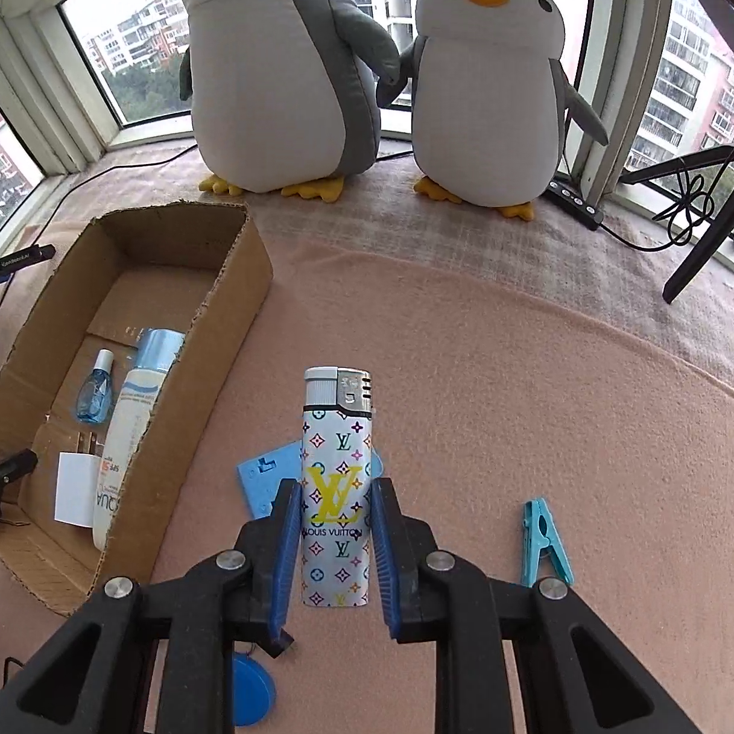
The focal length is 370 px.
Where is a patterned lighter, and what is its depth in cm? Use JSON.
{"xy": [338, 488], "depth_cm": 11.6}
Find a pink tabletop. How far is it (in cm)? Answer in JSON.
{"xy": [575, 427], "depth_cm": 19.6}
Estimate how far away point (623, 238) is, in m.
0.246
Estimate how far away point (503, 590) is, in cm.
7.0
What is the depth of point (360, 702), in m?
0.154
